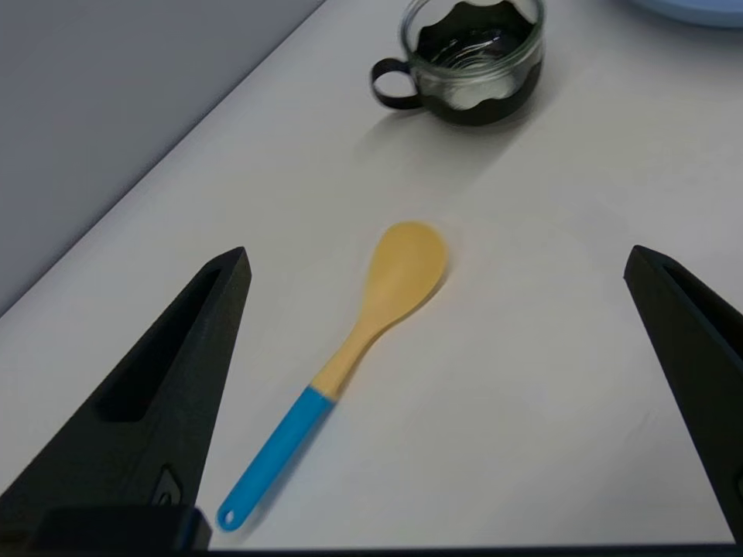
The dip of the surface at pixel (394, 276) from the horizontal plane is 8°.
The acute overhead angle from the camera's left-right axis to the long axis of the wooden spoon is 57°.
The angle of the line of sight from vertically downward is 29°.
